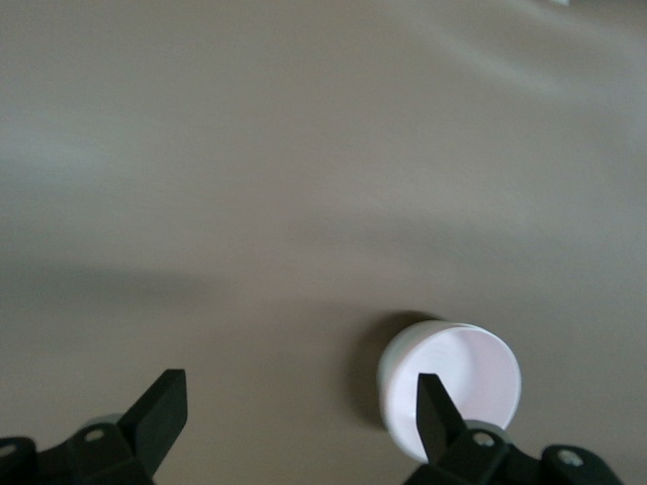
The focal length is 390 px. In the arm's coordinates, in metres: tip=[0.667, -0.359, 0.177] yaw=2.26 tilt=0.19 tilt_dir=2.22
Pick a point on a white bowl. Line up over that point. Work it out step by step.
White bowl: pixel (475, 364)
Spot straight below the gripper: (277, 302)
Error right in the image ≈ 0.170 m
Error up in the image ≈ -0.061 m
Image right, in the arm's axes = (cos(yaw), sin(yaw)) = (cos(2.26), sin(2.26)) = (-0.636, 0.772)
Image up, in the arm's axes = (-sin(yaw), cos(yaw)) = (-0.772, -0.636)
Move = error right · image right + error up · image up = 0.170 · (-0.636, 0.772) + (-0.061) · (-0.772, -0.636) = (-0.061, 0.170) m
Target = tip + move = (0.667, -0.359) + (-0.061, 0.170) = (0.606, -0.189) m
Length of the move = √((-0.061)² + 0.170²) = 0.181 m
Lined up before moving (within 0.02 m)? 0.181 ≥ 0.02, so no
